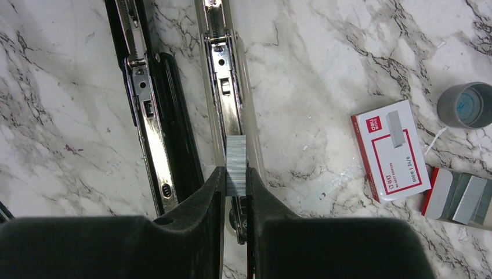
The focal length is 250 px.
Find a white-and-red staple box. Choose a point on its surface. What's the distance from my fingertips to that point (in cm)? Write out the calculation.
Where the fingertips would meet: at (238, 173), depth ≈ 14.9 cm
White-and-red staple box: at (390, 148), depth ≈ 18.1 cm
Ahead = object depth - fingertip depth = 18.1 - 14.9 = 3.2 cm
Right of the fingertips ≈ 10.9 cm
Down from the fingertips ≈ -1.3 cm
Straight-line distance = √(ahead² + right² + down²) = √(3.2² + 10.9² + (-1.3)²) = 11.4 cm
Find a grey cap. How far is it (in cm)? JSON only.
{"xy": [465, 104], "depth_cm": 17.8}
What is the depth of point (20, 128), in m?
0.20
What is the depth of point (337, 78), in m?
0.19
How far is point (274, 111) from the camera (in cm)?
19.0
